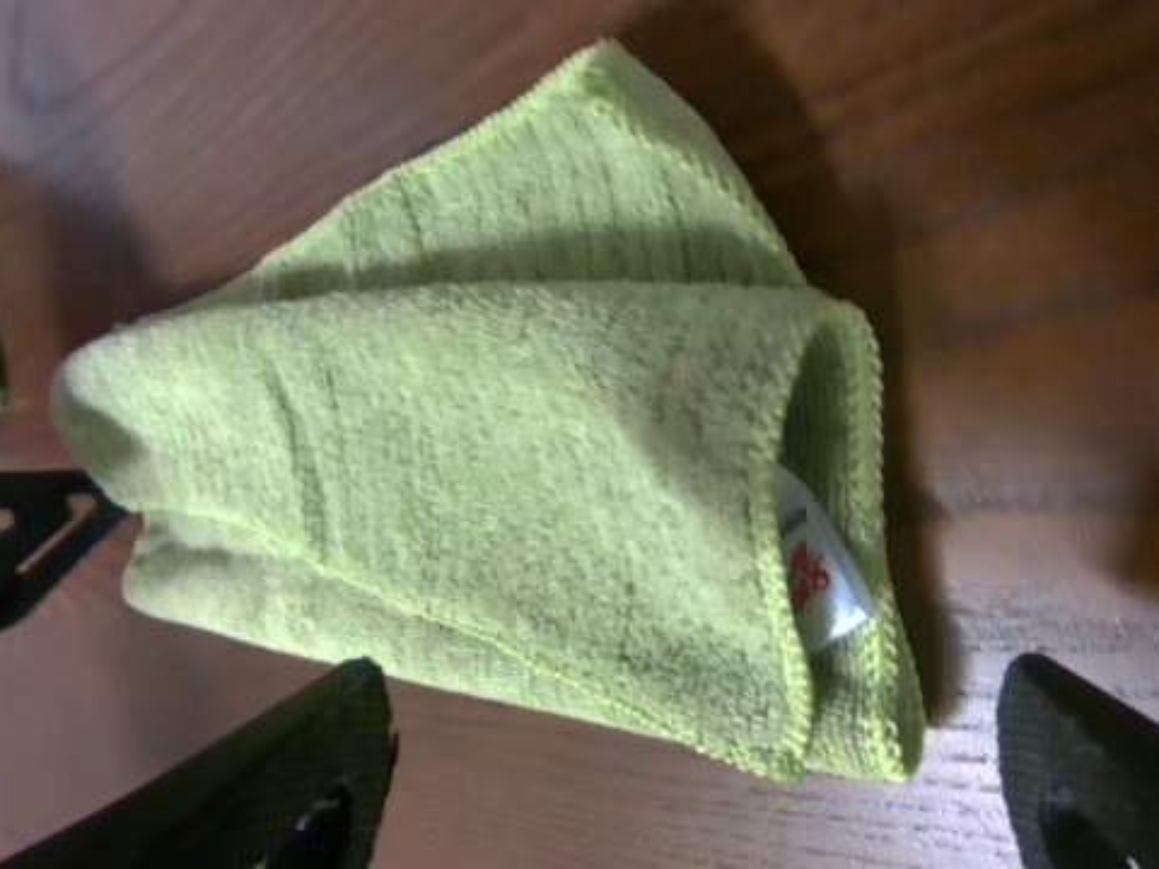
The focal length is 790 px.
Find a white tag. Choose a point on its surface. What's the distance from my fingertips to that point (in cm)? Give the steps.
Where the fingertips would meet: at (682, 718), depth ≈ 9.5 cm
White tag: at (826, 590), depth ≈ 12.2 cm
Ahead = object depth − fingertip depth = 12.2 − 9.5 = 2.7 cm
Right of the fingertips ≈ 2.2 cm
Down from the fingertips ≈ -1.0 cm
Total distance = √(ahead² + right² + down²) = √(2.7² + 2.2² + (-1.0)²) = 3.6 cm
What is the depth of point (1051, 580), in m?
0.113
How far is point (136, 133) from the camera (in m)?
0.281
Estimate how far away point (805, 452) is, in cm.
12.6
